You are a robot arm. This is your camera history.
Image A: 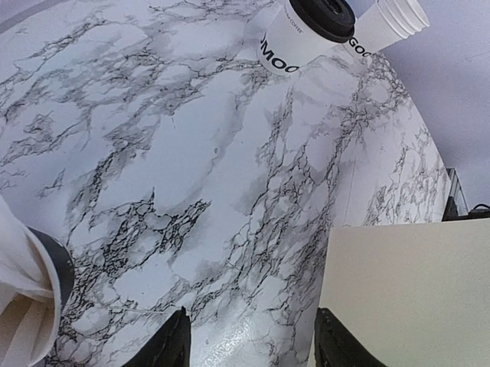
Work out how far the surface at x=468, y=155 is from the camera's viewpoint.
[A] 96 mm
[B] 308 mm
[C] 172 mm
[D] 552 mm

[D]

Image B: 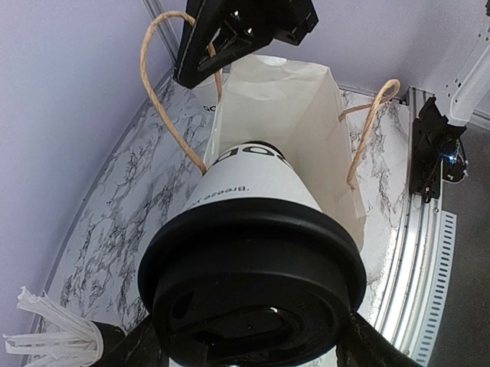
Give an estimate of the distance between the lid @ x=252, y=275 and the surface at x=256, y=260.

4 mm

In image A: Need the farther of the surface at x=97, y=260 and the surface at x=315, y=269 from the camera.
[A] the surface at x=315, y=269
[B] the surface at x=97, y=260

[A]

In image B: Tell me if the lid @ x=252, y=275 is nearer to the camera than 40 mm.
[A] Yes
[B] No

[B]

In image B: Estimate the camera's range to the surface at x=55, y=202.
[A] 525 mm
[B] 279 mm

[A]

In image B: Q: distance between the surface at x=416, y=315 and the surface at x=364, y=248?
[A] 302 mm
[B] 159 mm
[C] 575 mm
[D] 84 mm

[B]

